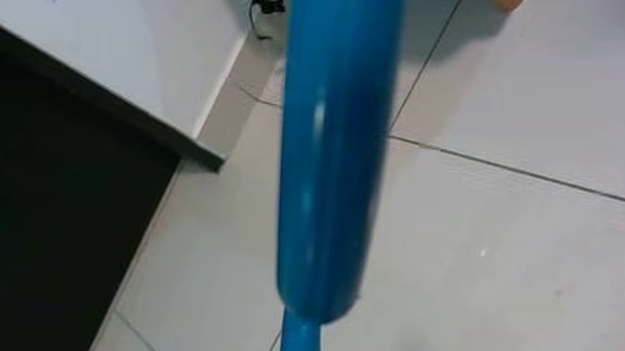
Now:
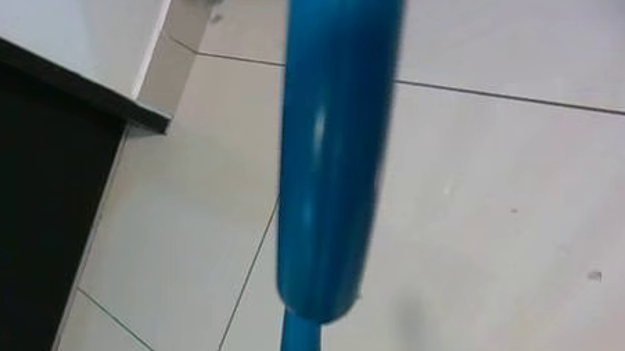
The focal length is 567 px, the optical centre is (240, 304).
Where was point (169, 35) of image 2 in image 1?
[234, 82]
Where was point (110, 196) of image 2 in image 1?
[157, 225]
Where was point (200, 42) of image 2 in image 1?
[262, 91]
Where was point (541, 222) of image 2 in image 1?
[584, 308]
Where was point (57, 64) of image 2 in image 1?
[126, 100]
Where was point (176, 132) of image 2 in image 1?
[229, 172]
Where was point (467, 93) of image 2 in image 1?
[521, 174]
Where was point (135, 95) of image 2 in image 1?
[195, 134]
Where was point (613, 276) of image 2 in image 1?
out of view
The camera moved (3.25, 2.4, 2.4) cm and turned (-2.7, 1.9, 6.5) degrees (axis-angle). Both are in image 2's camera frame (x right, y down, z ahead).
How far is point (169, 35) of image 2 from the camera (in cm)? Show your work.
Match in image 1: (234, 82)
Lens distortion: small
Corrected for the turn = (234, 82) rotated by (2.7, -1.9, -6.5) degrees = (188, 53)
Parallax in x = 188 - 169 = 19 px
Pixels from centre = 188 - 240 = -52 px
Depth = (focal length * move right - pixels from centre * move ahead) / parallax = (567 * 3.25 - (-52) * 2.4) / 19 = (1842.75 - (-124.8)) / 19 = 1967.55 / 19 = 103.6 cm
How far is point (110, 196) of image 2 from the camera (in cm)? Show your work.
Match in image 1: (157, 225)
Lens distortion: small
Corrected for the turn = (157, 225) rotated by (2.7, -1.9, -6.5) degrees = (127, 208)
Parallax in x = 127 - 110 = 17 px
Pixels from centre = 127 - 240 = -113 px
Depth = (focal length * move right - pixels from centre * move ahead) / parallax = (567 * 3.25 - (-113) * 2.4) / 17 = (1842.75 - (-271.2)) / 17 = 2113.95 / 17 = 124.3 cm
